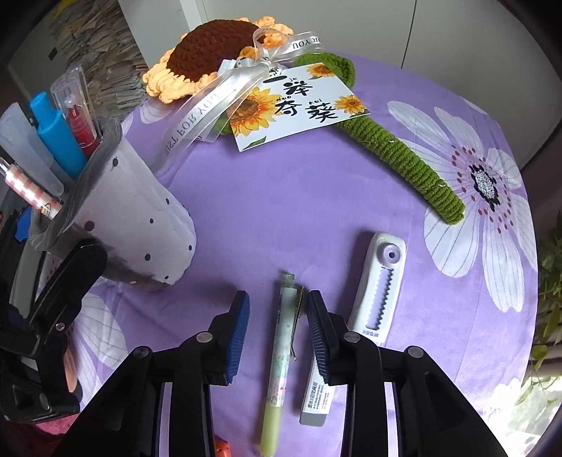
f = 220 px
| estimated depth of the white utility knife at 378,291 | 11.1 centimetres |
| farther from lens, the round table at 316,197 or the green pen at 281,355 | the round table |
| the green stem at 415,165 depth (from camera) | 13.0 centimetres |
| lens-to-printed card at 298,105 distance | 14.9 centimetres |
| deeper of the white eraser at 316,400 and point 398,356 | the white eraser at 316,400 |
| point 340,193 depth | 15.0 centimetres |
